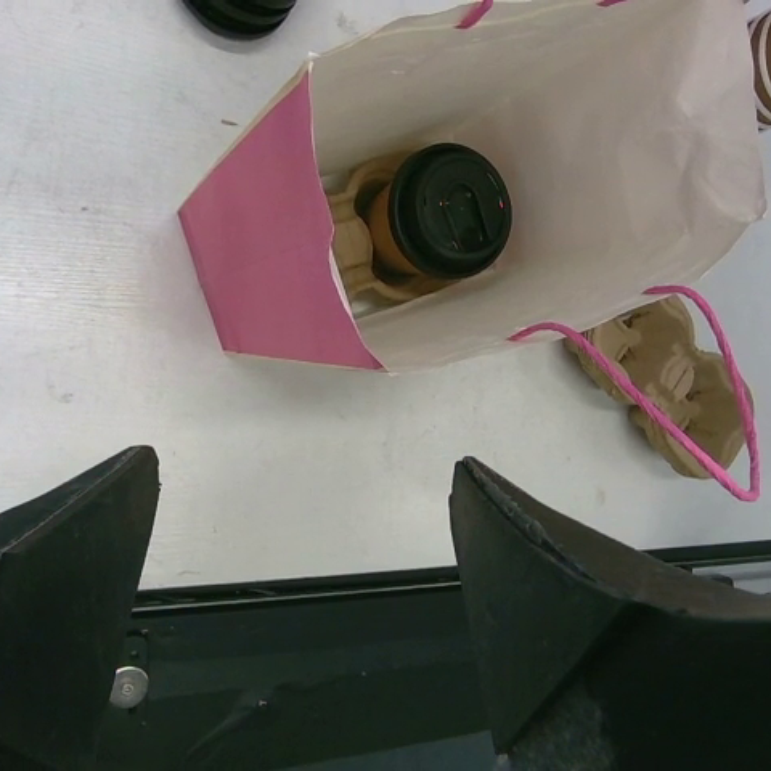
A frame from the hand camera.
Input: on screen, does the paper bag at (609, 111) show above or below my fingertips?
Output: Above
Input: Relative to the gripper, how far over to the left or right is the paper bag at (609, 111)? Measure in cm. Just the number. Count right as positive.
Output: 15.7
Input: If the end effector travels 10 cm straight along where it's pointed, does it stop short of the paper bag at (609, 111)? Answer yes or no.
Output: Yes
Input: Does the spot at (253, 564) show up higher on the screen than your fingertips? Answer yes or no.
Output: No
